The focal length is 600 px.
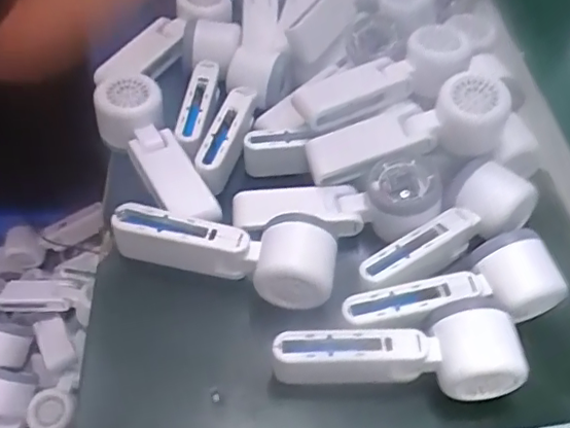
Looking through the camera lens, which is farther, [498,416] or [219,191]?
[219,191]

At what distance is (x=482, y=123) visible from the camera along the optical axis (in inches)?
18.36

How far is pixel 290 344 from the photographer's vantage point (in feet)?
1.283

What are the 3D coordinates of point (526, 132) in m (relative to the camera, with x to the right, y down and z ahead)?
(0.195, -0.066, 0.483)

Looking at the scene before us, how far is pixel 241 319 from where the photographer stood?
0.433m

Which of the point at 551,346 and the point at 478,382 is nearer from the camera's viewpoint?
the point at 478,382

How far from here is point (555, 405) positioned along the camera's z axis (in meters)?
0.413

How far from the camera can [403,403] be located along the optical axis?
0.403m

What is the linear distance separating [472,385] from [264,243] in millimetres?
171

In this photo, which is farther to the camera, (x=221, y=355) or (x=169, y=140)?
(x=169, y=140)

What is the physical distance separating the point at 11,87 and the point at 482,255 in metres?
0.481

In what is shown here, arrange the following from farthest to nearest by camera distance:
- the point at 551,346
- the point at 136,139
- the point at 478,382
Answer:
1. the point at 136,139
2. the point at 551,346
3. the point at 478,382

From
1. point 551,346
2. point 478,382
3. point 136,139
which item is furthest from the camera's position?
point 136,139

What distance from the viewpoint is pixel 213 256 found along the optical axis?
1.403ft

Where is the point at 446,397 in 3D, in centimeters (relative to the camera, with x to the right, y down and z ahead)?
(10.9, 12.5, 40.6)

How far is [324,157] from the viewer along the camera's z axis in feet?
1.536

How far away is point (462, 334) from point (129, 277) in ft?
0.789

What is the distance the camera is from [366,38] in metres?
0.543

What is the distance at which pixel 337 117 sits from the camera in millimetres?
486

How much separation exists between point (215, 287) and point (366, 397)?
0.135m

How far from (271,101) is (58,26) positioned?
18.6cm

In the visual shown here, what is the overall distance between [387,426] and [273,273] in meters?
0.127

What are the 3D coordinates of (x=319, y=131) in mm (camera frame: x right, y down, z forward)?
(28, -67, 481)
